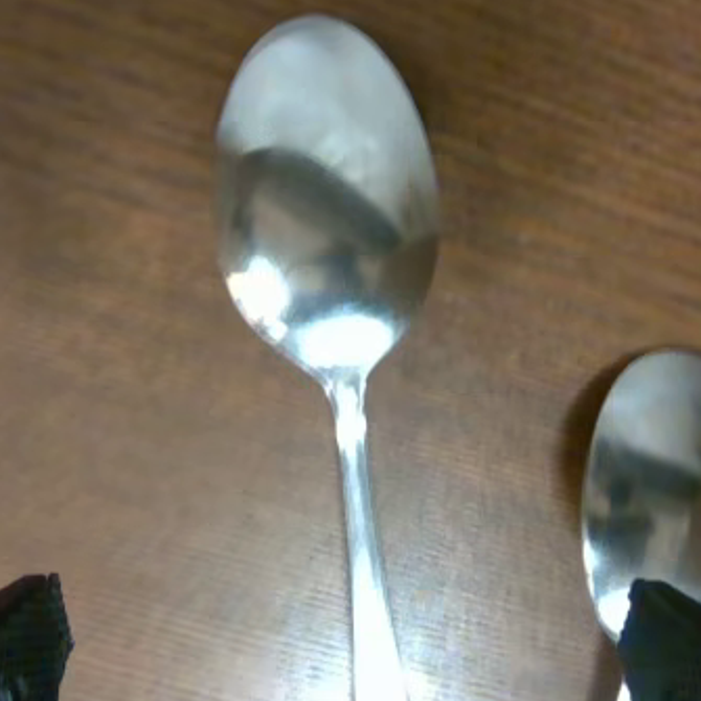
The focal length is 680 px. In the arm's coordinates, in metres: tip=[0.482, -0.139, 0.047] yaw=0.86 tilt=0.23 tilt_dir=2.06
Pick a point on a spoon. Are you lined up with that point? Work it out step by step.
Spoon: pixel (674, 503)
Where the gripper would land: (315, 462)
Offset right in the image ≈ 0.080 m
Offset up in the image ≈ -0.009 m
Image right, in the arm's axes = (cos(yaw), sin(yaw)) = (cos(0.86), sin(0.86)) = (0.652, 0.758)
Image up, in the arm's axes = (-sin(yaw), cos(yaw)) = (-0.758, 0.652)
Move = offset right * image right + offset up * image up = 0.080 * (0.652, 0.758) + (-0.009) * (-0.758, 0.652) = (0.059, 0.055) m
Goal = tip + move = (0.482, -0.139) + (0.059, 0.055) = (0.541, -0.084) m
Length of the move = sqrt(0.059^2 + 0.055^2) = 0.081 m
Lined up (within 0.02 m)? 0.081 >= 0.02, so no
